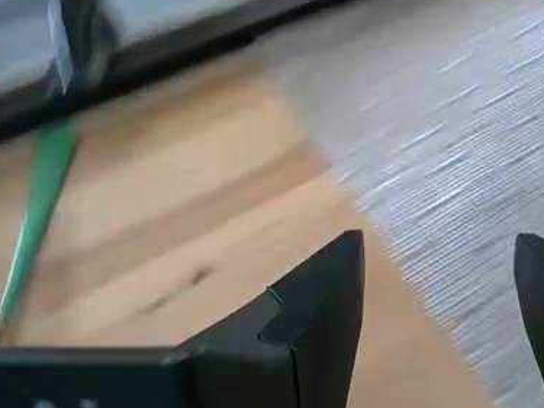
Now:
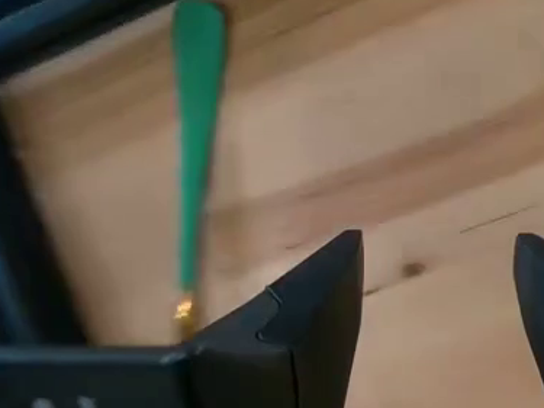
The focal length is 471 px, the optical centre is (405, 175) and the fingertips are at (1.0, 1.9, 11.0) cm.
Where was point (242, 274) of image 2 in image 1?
[64, 306]
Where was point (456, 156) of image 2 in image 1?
[225, 200]
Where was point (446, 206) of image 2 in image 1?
[220, 233]
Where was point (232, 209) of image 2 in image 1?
[62, 259]
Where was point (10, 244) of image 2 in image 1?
out of view
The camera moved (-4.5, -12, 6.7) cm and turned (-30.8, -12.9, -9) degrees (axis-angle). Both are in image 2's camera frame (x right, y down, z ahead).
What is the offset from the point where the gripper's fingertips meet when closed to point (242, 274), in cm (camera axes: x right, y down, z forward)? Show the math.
Match in image 1: (64, 306)
Lens distortion: small
With the camera's turn undone = (64, 306) rotated by (30.8, 12.9, 9) degrees = (205, 4)
Shift in y = 4 - 274 = -270 px
Pixels from centre = 4 - 175 = -171 px
Depth = (focal length · move down - pixels from centre · move ahead) / shift = (471 · (-12) - (-171) · 6.7) / (-270) = (-5652 - (-1145.7)) / (-270) = -4506.3 / (-270) = 16.7 cm
Right of the camera = (x - centre x) · depth / focal length = (242 - 405) · 16.7 / 471 = -5.8 cm
Down from the camera = (y - centre y) · depth / focal length = (274 - 175) · 16.7 / 471 = 3.5 cm
From the fingertips = (right, down, depth) - fingertips = (-5.8, 3.5, 16.7) - (1.0, 1.9, 11.0) = (-6.8, 1.6, 5.7) cm
Between the fingers? no
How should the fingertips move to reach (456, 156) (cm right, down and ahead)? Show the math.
Match in image 1: (225, 200)
Lens distortion: small
With the camera's turn undone = (225, 200) rotated by (30.8, 12.9, 9) degrees = (344, -90)
Shift in y = -90 - 156 = -246 px
Pixels from centre = -90 - 175 = -265 px
Depth = (focal length · move down - pixels from centre · move ahead) / shift = (471 · (-12) - (-265) · 6.7) / (-246) = (-5652 - (-1775.5)) / (-246) = -3876.5 / (-246) = 15.8 cm
Right of the camera = (x - centre x) · depth / focal length = (456 - 405) · 15.8 / 471 = 1.7 cm
Down from the camera = (y - centre y) · depth / focal length = (156 - 175) · 15.8 / 471 = -0.6 cm
From the fingertips = (right, down, depth) - fingertips = (1.7, -0.6, 15.8) - (1.0, 1.9, 11.0) = (0.7, -2.5, 4.8) cm
Between the fingers? no
